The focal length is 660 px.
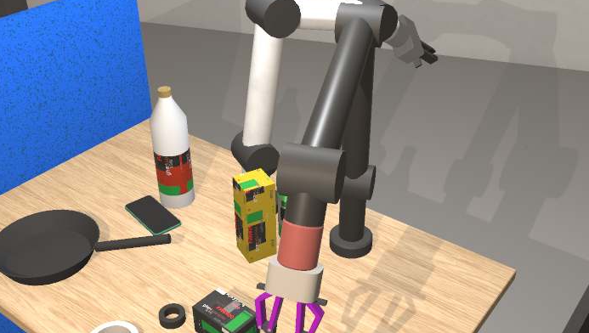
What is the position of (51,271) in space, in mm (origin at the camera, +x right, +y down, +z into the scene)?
(-537, 232, 1459)

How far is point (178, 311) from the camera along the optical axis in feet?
4.41

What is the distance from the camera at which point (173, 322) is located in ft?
4.30

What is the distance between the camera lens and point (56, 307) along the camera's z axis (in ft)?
4.50

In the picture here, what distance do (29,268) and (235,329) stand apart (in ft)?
1.78

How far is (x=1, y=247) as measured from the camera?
1497 millimetres

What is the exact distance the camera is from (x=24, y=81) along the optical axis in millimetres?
1661

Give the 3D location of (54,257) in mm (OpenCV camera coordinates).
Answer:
(-544, 207, 1498)

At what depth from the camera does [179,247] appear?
5.029ft

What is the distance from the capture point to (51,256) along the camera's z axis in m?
1.50

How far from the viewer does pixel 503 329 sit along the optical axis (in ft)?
7.72

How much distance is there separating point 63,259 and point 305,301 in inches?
30.76

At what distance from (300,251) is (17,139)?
1.08m

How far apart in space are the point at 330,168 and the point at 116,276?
2.482 feet

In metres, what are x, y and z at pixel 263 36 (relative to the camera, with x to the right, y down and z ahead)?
(-0.065, -0.275, 1.406)

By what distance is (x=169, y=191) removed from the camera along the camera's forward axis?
163.2 cm

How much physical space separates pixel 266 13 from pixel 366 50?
0.987 ft
